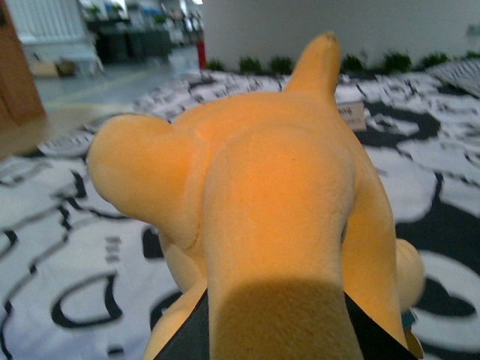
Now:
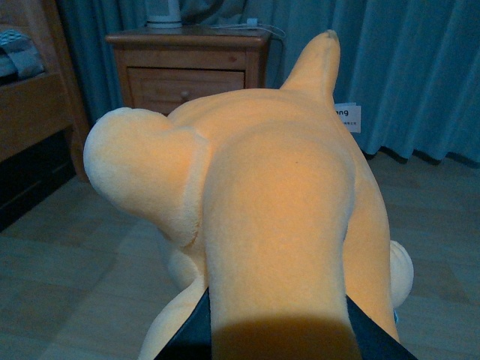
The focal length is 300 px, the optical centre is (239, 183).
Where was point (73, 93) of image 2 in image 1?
hidden
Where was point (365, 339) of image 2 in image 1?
on the gripper
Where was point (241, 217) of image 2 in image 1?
moved
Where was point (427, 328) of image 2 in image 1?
out of view
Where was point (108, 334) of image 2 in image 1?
out of view
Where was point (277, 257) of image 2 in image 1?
moved
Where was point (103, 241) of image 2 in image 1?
hidden
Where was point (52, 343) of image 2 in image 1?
out of view
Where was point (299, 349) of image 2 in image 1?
on the gripper
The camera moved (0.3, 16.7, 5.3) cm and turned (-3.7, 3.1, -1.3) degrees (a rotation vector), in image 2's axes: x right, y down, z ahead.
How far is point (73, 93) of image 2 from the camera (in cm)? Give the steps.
Same point in image 1: hidden, so can't triangulate
Estimated depth ≈ 102.5 cm
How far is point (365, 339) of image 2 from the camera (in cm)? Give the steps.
Same point in image 1: it moves with the camera, so can't triangulate
Estimated depth ≈ 5.9 cm
